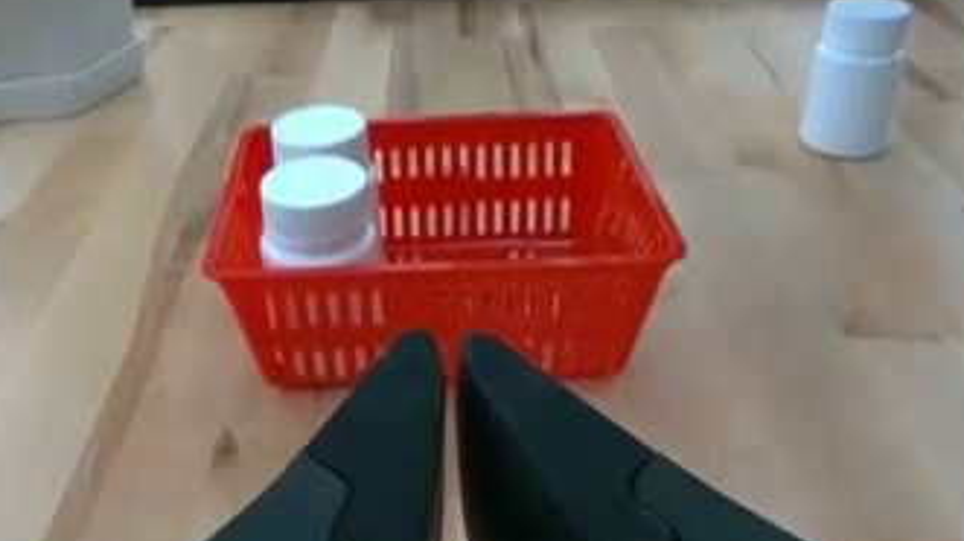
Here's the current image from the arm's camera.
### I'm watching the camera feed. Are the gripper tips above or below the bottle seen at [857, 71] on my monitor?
below

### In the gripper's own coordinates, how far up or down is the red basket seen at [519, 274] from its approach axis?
down 6.5 cm

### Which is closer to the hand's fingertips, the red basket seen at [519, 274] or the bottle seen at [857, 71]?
red basket

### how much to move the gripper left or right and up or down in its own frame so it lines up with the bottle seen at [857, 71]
right 22.4 cm, then down 3.5 cm

